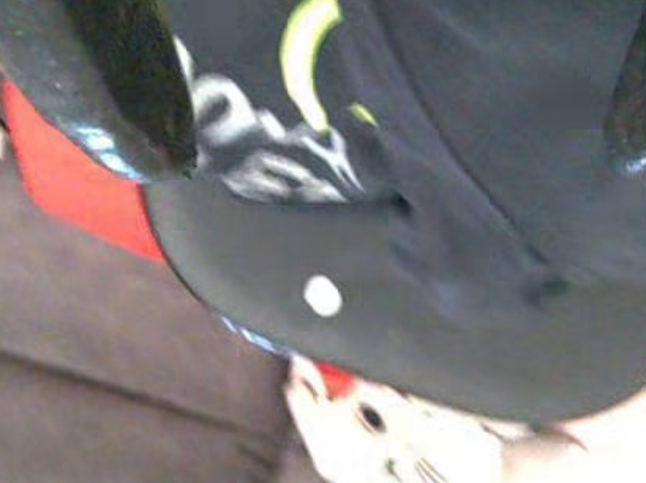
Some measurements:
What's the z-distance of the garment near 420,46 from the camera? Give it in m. The depth is 0.139 meters.
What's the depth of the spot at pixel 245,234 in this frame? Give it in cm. The depth is 37.0 centimeters.
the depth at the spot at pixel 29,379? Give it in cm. It's 90.1 centimeters away.
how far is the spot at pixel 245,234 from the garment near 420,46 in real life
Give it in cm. They're about 24.4 centimeters apart.
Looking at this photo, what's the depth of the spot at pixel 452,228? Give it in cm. Its depth is about 19.9 centimeters.
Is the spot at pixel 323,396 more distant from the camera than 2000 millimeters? no
